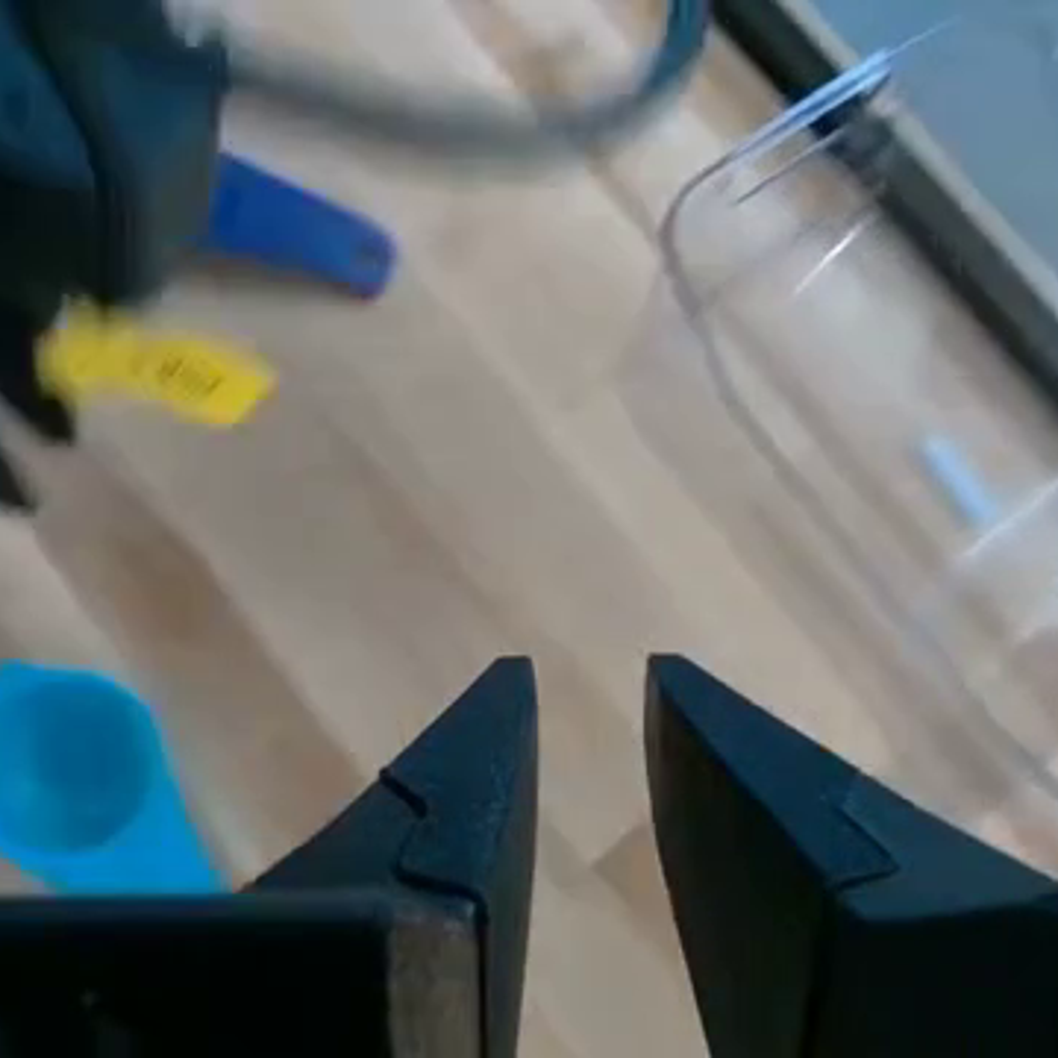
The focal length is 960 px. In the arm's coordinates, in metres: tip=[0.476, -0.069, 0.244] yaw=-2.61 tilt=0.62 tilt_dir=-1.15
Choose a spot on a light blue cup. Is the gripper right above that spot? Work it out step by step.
Light blue cup: at (69, 803)
Spot straight below the gripper: (480, 756)
Offset right in the picture ≈ -0.139 m
Offset up in the picture ≈ -0.018 m
Picture right, in the arm's axes = (cos(yaw), sin(yaw)) = (cos(-2.61), sin(-2.61)) = (-0.862, -0.507)
Picture up, in the arm's axes = (-sin(yaw), cos(yaw)) = (0.507, -0.862)
Move = offset right * picture right + offset up * picture up = -0.139 * (-0.862, -0.507) + (-0.018) * (0.507, -0.862) = (0.111, 0.086) m
New position = tip + move = (0.476, -0.069) + (0.111, 0.086) = (0.587, 0.017) m
Distance to move = sqrt(0.111^2 + 0.086^2) = 0.140 m
Lined up (within 0.02 m)? 0.140 >= 0.02, so no
